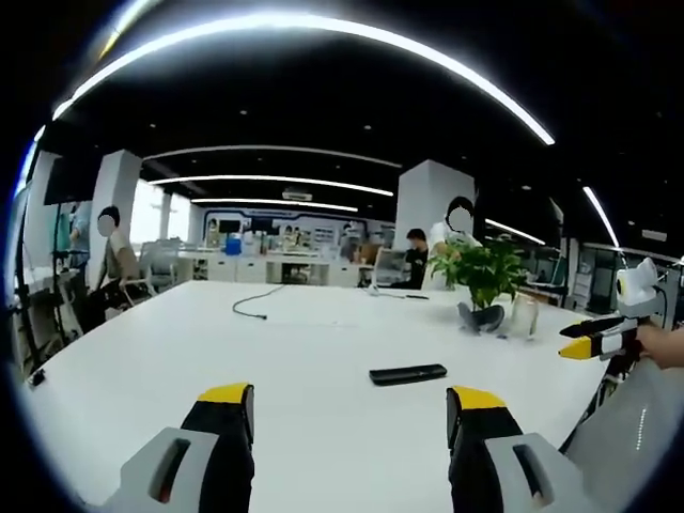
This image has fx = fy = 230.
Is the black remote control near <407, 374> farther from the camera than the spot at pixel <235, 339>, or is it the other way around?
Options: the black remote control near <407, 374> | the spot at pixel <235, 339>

the spot at pixel <235, 339>

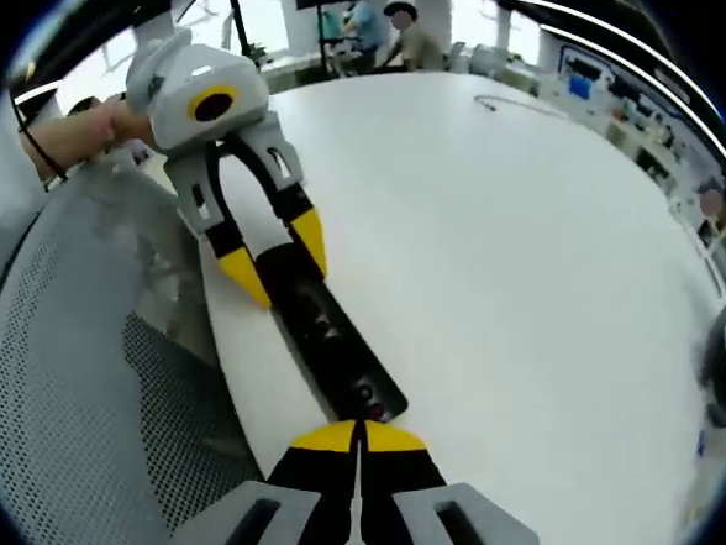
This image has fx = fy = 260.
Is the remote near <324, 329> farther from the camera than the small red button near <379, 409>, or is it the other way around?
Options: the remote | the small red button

the remote

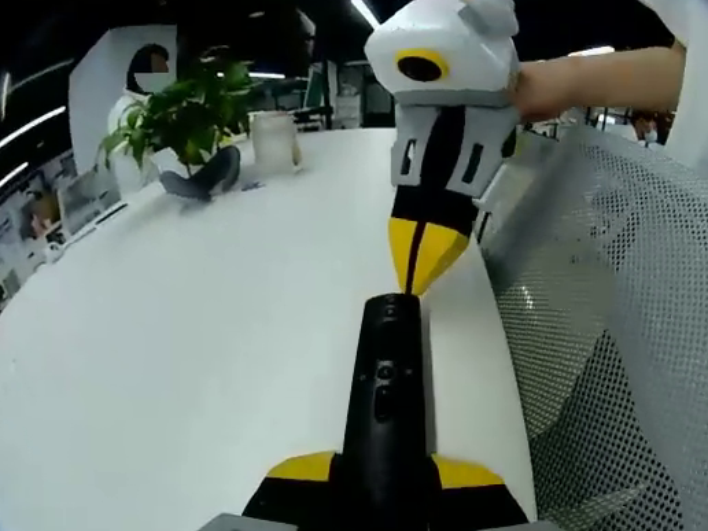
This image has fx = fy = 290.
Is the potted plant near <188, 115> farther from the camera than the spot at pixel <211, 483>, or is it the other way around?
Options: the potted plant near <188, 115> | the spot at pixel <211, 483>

the potted plant near <188, 115>

